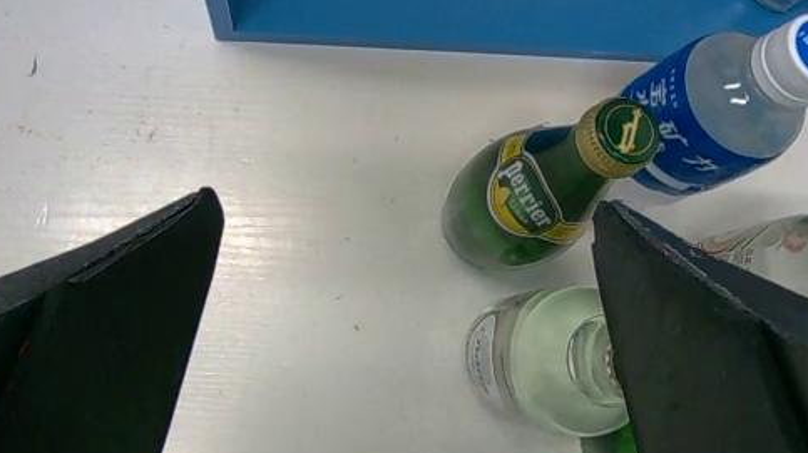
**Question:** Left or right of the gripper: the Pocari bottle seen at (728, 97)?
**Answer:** right

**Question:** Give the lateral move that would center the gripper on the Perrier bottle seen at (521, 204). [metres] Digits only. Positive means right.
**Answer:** 0.04

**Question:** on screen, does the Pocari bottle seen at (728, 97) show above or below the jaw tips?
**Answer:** Above.

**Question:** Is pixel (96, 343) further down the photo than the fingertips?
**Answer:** Yes.

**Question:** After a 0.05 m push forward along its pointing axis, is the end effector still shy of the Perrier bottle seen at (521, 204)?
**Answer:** Yes.

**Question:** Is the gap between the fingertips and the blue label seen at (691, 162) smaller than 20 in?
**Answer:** Yes.

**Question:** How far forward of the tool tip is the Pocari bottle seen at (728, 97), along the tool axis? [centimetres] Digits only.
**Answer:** 10

